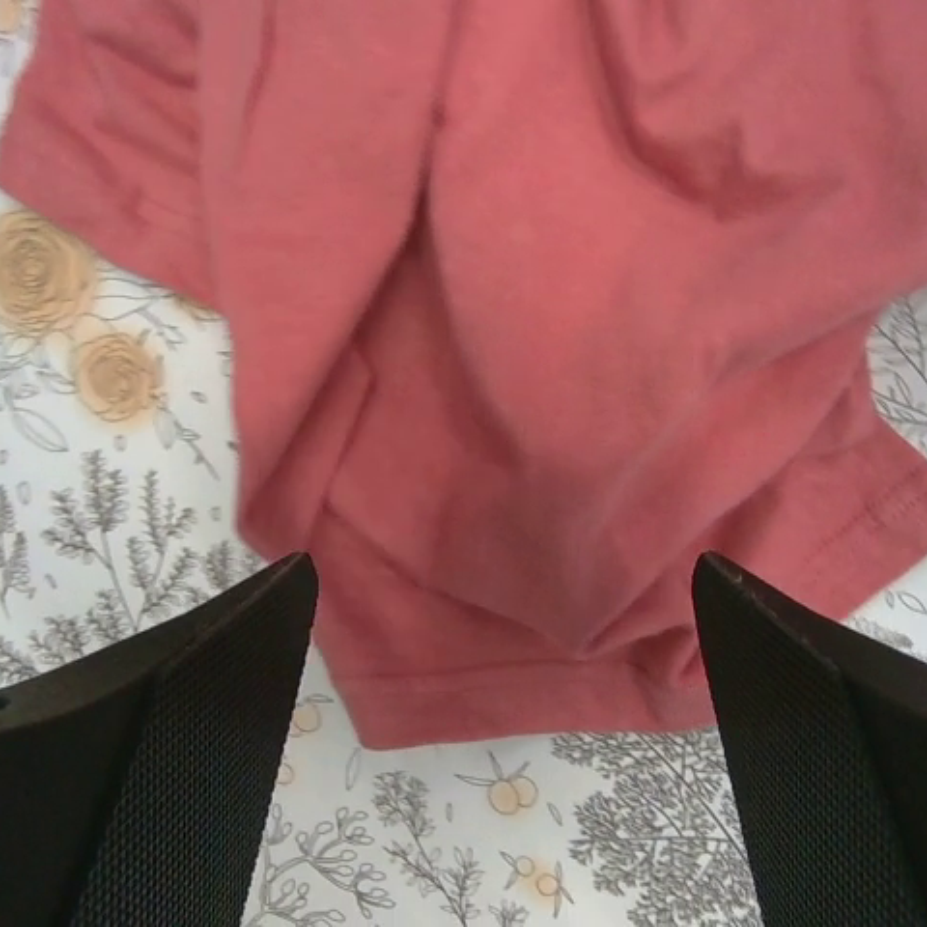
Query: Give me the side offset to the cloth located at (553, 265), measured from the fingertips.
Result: 1.2 centimeters to the right.
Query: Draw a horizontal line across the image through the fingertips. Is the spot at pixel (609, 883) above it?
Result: No.
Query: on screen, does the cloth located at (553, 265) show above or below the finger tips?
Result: In the image, the cloth located at (553, 265) is above the finger tips.
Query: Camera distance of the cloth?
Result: Somewhere near 18.7 centimeters.
